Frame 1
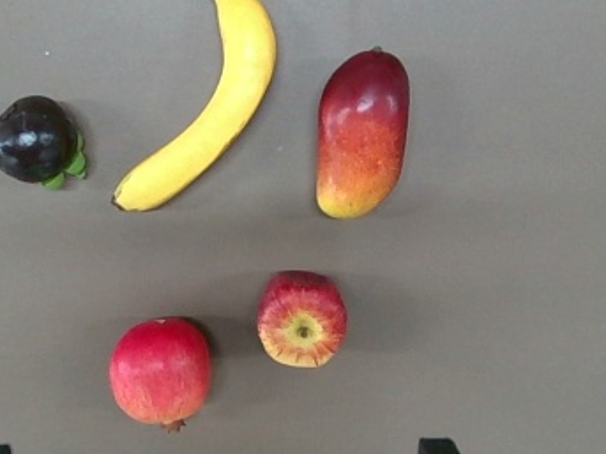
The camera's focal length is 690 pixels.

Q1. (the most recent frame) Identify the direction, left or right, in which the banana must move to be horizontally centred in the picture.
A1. right

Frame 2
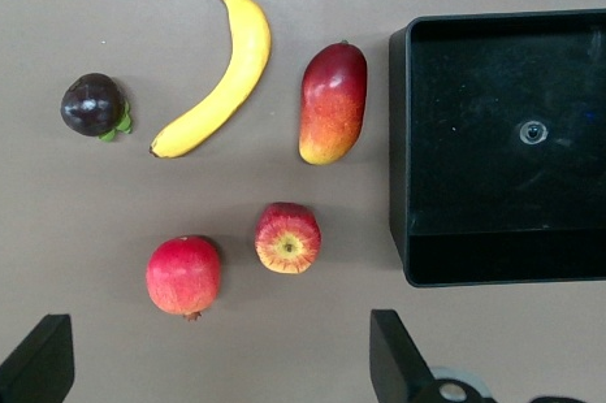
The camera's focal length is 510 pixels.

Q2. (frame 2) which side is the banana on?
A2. left

